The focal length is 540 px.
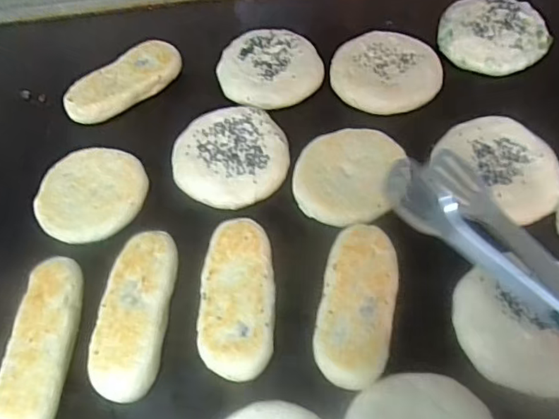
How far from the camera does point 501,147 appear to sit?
0.554 m

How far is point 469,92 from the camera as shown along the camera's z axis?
0.628 m

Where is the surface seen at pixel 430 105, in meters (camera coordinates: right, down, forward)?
(0.172, -0.119, 0.617)

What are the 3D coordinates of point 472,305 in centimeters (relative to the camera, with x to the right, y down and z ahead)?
(16.3, 8.1, 45.8)

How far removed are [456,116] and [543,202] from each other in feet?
0.471

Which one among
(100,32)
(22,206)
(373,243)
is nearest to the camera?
(373,243)

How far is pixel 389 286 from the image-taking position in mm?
472

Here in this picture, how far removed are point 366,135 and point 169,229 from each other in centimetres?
22.8

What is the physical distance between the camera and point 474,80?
63.7cm

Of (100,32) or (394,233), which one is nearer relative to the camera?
(394,233)

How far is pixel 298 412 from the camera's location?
423 millimetres

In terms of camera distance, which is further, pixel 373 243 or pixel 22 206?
pixel 22 206

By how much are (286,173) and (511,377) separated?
0.283m

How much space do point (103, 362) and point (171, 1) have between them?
1.732 feet

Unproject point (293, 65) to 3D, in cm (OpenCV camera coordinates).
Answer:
(1.7, -17.0, 64.1)

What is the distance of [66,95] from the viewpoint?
62.9 cm

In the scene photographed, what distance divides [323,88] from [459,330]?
0.322 m

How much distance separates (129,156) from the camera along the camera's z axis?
581 mm

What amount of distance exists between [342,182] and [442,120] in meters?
0.150

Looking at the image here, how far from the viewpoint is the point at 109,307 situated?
0.476 metres

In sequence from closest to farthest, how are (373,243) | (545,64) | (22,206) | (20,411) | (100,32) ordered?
(20,411)
(373,243)
(22,206)
(545,64)
(100,32)

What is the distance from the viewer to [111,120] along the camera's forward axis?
0.637 metres

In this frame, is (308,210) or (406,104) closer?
(308,210)
